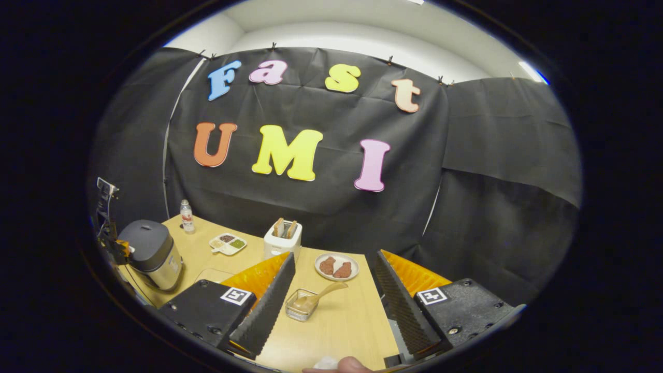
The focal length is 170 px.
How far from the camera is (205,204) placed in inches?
31.71

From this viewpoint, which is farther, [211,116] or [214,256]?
[211,116]

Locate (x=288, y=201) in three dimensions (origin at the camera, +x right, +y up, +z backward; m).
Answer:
(-0.246, -0.070, -0.869)

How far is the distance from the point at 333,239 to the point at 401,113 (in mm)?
940

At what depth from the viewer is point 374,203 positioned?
903 mm

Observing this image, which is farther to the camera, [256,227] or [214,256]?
[256,227]

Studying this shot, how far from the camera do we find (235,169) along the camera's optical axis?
31.95 inches

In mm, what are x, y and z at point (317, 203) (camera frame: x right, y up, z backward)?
(-90, -85, -881)

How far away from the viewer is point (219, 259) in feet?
1.704

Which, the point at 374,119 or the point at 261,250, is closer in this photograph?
the point at 261,250

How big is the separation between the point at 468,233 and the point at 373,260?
0.608 metres

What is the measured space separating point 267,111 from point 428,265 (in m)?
1.403

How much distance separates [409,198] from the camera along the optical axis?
912mm

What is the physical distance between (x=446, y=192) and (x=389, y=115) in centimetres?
62.4

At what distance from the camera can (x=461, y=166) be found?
74.5 centimetres

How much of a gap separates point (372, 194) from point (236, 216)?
79.2 centimetres

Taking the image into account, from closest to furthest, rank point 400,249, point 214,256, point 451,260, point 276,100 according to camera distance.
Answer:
point 214,256
point 451,260
point 276,100
point 400,249

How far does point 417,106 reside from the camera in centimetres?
84.5

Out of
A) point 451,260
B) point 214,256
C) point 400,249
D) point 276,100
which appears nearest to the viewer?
point 214,256

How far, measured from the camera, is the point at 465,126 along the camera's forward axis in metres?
0.710

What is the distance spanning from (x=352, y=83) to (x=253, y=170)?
32.58 inches

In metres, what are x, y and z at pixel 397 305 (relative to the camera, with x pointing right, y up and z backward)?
(0.041, -0.086, -0.078)

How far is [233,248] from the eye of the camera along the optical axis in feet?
2.028
